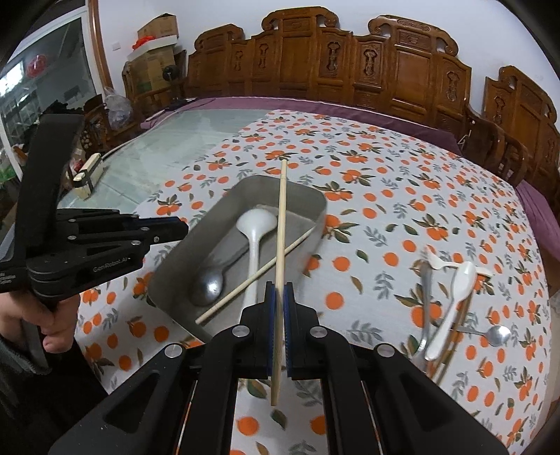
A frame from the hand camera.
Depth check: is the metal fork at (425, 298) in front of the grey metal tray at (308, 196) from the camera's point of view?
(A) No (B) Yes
(B)
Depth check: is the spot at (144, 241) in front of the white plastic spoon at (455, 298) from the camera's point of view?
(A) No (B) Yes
(B)
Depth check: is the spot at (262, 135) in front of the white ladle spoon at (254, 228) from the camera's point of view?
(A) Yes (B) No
(B)
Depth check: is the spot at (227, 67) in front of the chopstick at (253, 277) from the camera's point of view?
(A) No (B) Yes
(A)
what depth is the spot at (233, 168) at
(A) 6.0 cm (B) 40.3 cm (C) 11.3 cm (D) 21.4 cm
(B)
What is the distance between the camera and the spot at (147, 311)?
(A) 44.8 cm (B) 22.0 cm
(B)
